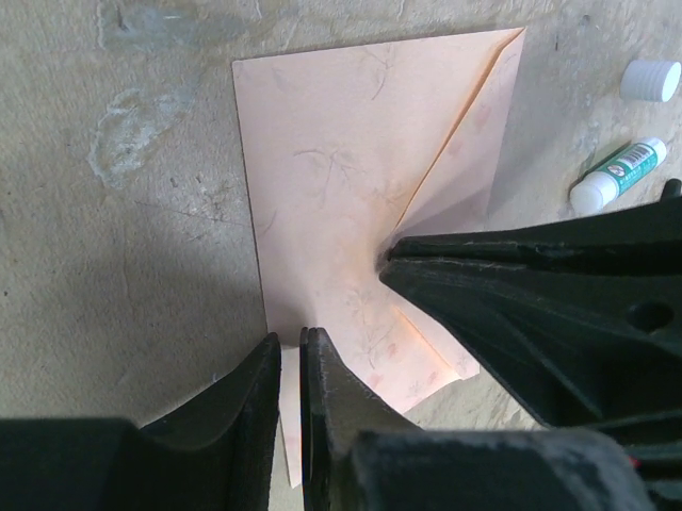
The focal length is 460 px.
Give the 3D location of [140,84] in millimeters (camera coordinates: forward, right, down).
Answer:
(97, -44, -37)

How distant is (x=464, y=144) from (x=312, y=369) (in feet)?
0.378

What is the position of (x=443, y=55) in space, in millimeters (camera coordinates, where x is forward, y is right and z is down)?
(155, 34, -67)

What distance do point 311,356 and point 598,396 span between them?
88 millimetres

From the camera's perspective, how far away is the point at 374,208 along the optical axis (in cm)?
15.8

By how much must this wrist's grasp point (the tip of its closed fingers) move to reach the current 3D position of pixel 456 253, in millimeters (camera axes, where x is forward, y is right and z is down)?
(8, 53, -26)

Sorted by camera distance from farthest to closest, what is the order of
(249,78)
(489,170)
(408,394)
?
1. (408,394)
2. (489,170)
3. (249,78)

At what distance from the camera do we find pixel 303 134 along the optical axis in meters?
0.129

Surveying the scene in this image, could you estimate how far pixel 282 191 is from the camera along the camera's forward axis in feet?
0.430

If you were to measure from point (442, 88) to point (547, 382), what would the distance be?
0.106 metres

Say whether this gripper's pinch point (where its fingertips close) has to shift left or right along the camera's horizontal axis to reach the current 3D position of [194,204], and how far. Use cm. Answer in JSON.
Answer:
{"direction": "left", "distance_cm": 2.2}

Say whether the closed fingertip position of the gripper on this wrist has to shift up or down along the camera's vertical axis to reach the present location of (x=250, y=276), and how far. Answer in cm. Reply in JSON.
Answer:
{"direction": "up", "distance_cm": 1.9}

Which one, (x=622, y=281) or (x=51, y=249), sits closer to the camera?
(x=51, y=249)

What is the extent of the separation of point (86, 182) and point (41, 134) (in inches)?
0.50

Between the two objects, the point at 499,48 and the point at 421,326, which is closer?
the point at 499,48

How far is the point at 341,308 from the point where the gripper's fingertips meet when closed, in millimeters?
23

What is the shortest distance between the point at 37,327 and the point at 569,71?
0.230m

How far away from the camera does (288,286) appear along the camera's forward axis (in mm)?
145

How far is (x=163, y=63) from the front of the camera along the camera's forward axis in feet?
0.323

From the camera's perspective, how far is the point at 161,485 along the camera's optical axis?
1.57 inches

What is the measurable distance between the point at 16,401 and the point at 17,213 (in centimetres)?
4.6

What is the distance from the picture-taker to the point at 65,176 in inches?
3.68

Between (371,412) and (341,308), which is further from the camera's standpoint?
(341,308)

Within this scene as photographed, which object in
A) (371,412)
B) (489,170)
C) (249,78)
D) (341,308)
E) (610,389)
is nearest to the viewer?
(371,412)

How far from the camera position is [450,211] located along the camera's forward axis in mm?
188

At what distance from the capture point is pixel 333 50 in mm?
126

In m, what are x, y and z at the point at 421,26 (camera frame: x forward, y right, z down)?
(0.144, 0.025, -0.072)
